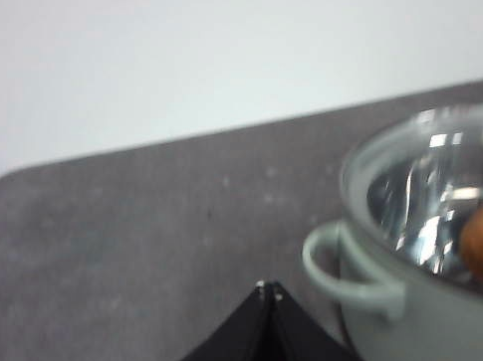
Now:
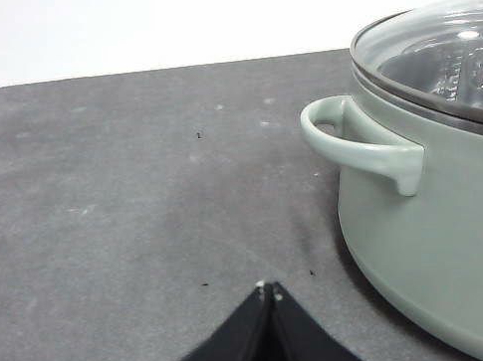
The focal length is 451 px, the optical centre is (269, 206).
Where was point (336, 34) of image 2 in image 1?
[328, 96]
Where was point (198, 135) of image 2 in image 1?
[209, 214]
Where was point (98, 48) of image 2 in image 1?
[109, 126]
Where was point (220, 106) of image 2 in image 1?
[227, 181]
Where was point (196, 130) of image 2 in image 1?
[207, 209]
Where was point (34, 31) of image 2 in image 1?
[50, 116]
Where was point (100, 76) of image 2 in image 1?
[112, 150]
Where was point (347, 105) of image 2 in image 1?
[341, 235]
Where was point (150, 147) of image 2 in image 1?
[167, 230]
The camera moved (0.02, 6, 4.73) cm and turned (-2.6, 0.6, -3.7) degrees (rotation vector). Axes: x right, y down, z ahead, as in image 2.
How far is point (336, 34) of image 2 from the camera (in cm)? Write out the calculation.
Same point in image 1: (328, 96)
Lens distortion: small
With the camera's turn undone = (328, 96) rotated by (2.6, -0.6, 3.7) degrees = (332, 78)
Shift in y = 78 - 34 = 44 px
Pixels from centre = 78 - 206 = -128 px
Depth = (focal length * move down - pixels from centre * move ahead) / shift = (451 * 6 - (-128) * 4.73) / 44 = (2706 - (-605.44)) / 44 = 3311.44 / 44 = 75.3 cm
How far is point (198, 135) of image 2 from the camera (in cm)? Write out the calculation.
Same point in image 1: (209, 214)
Lens distortion: small
With the camera's turn undone = (209, 214) rotated by (2.6, -0.6, 3.7) degrees = (204, 189)
Shift in y = 189 - 135 = 54 px
Pixels from centre = 189 - 206 = -17 px
Depth = (focal length * move down - pixels from centre * move ahead) / shift = (451 * 6 - (-17) * 4.73) / 54 = (2706 - (-80.41)) / 54 = 2786.41 / 54 = 51.6 cm
